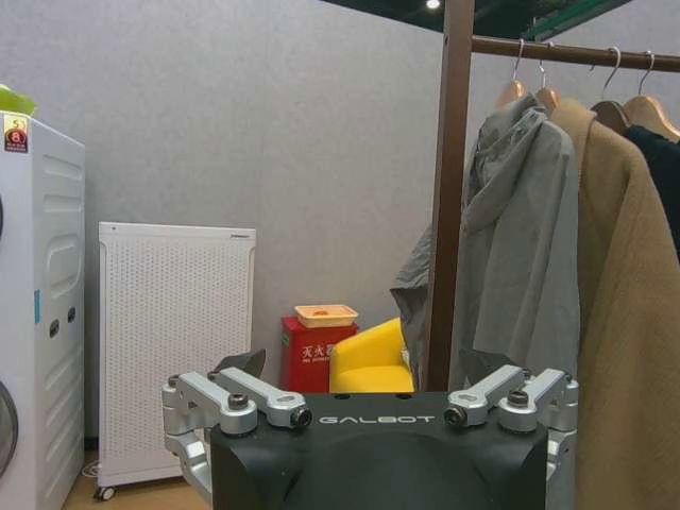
- From where the camera sits, does pixel (55,305) lie nearer than pixel (495,63)?
= Yep.
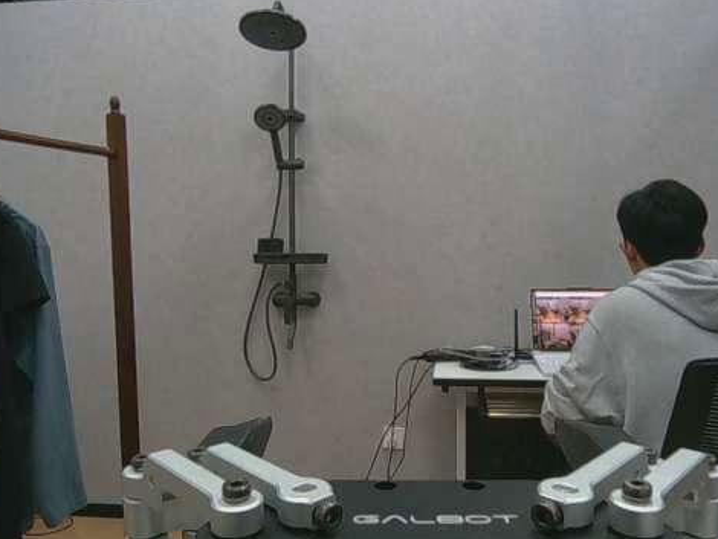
- From where the camera sits, does pixel (19,183) lie nearer than pixel (672,213)?
= Nope.
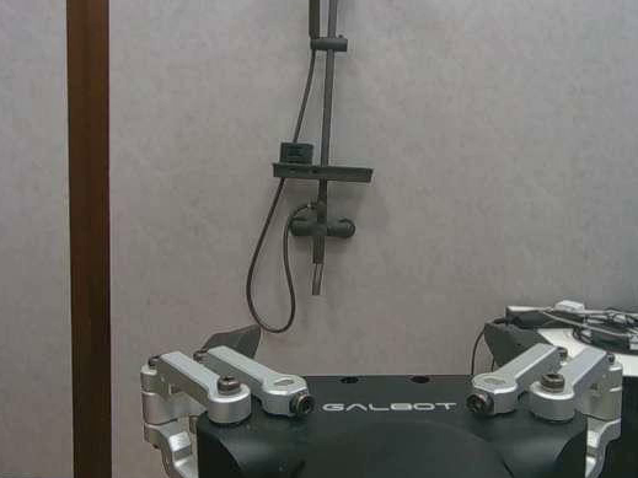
- From where the camera sits, does pixel (81,23) lie nearer than pixel (486,246)?
= Yep.
